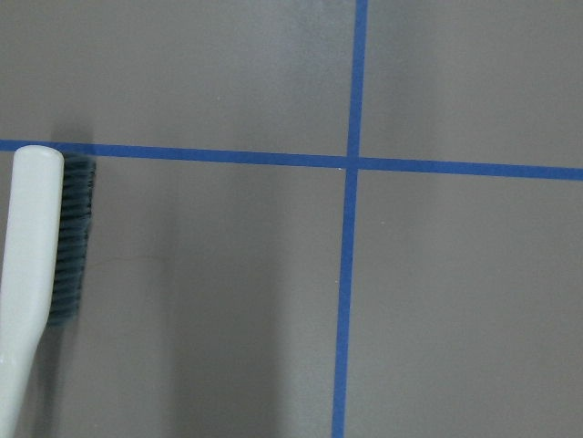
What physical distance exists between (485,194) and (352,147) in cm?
11.4

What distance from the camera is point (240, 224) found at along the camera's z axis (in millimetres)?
353

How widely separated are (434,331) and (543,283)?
0.095m

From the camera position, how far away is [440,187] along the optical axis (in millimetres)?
345

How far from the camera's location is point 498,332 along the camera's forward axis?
339 mm

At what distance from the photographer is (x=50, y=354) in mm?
361

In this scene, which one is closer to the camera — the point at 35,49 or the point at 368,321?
the point at 368,321

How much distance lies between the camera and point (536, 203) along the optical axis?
1.115 ft

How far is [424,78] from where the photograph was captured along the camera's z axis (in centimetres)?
34.8

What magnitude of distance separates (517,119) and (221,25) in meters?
0.258

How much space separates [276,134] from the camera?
1.160 ft

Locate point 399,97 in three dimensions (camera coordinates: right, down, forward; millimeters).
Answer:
(88, -100, 348)

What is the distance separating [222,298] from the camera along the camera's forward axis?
353mm

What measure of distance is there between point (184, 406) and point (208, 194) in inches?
7.01

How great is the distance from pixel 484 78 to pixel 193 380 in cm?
34.6

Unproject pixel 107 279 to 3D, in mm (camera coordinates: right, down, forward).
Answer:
(-158, 53, 359)

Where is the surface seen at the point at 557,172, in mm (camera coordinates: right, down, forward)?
(214, -36, 339)

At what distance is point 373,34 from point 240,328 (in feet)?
0.883

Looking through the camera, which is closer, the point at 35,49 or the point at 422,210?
the point at 422,210

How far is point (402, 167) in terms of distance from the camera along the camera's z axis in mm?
347
